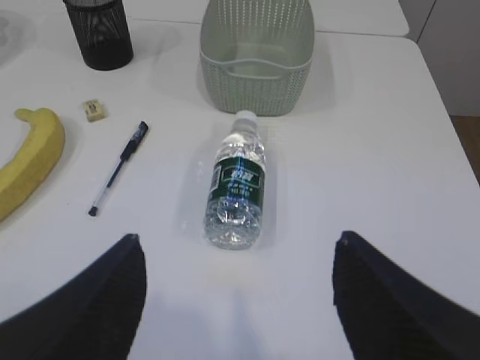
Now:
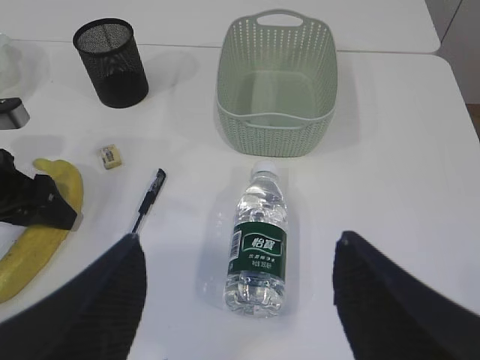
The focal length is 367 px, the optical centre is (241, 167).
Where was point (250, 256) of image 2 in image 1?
[229, 184]
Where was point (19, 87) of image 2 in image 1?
[4, 49]
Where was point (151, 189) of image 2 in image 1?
[133, 138]
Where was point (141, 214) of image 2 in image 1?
[122, 160]
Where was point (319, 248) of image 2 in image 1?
[296, 192]
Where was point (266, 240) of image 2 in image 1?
[245, 172]
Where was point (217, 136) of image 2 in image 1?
[200, 96]
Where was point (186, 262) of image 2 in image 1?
[166, 202]
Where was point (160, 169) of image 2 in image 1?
[142, 122]
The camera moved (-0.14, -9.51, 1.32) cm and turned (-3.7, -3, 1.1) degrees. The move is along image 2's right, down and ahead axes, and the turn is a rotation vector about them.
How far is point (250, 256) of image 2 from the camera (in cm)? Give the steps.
In image 1: (229, 184)
Lens distortion: small
Corrected for the turn = (229, 184) rotated by (3.7, 3, -1.1) degrees = (248, 160)
Shift in y = 160 − 256 = -96 px
Pixels from centre = 160 − 167 = -7 px
Depth = (focal length × move down − pixels from centre × move ahead) ÷ shift = (367 × (-9.51) − (-7) × 1.32) ÷ (-96) = (-3490.17 − (-9.24)) ÷ (-96) = -3480.93 ÷ (-96) = 36.3 cm
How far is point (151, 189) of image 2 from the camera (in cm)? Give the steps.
In image 1: (133, 138)
Lens distortion: small
Corrected for the turn = (133, 138) rotated by (3.7, 3, -1.1) degrees = (152, 116)
Shift in y = 116 − 189 = -73 px
Pixels from centre = 116 − 167 = -51 px
Depth = (focal length × move down − pixels from centre × move ahead) ÷ shift = (367 × (-9.51) − (-51) × 1.32) ÷ (-73) = (-3490.17 − (-67.32)) ÷ (-73) = -3422.85 ÷ (-73) = 46.9 cm
